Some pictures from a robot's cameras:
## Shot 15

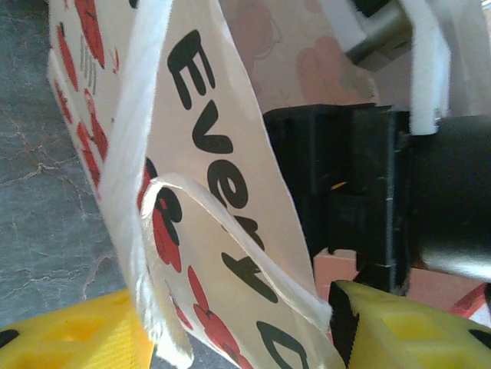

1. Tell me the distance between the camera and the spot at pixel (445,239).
around 90 mm
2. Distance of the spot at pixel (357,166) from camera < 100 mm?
yep
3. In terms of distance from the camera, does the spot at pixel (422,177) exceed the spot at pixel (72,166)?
nope
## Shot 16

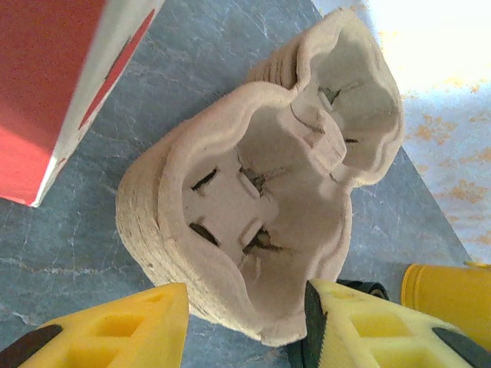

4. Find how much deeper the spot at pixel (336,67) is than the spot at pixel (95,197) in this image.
around 47 mm
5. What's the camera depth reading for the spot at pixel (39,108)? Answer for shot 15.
around 253 mm
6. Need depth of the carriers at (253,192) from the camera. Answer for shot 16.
around 181 mm
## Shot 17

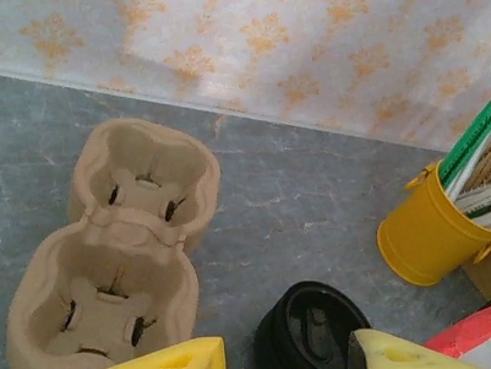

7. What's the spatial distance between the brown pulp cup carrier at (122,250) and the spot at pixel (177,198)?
around 95 mm
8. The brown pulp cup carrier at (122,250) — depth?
around 335 mm
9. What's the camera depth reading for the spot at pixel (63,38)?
around 505 mm
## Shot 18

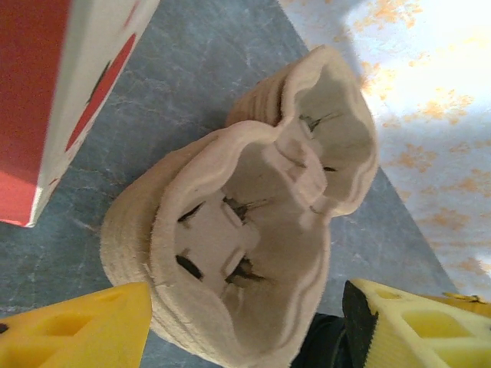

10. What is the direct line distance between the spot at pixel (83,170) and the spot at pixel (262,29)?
around 236 mm
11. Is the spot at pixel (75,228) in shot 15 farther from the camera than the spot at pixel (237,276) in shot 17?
nope
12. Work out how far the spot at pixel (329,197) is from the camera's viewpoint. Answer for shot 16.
around 174 mm
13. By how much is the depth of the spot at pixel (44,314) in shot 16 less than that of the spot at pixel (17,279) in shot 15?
67 mm
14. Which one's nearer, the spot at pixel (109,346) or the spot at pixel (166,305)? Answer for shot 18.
the spot at pixel (109,346)
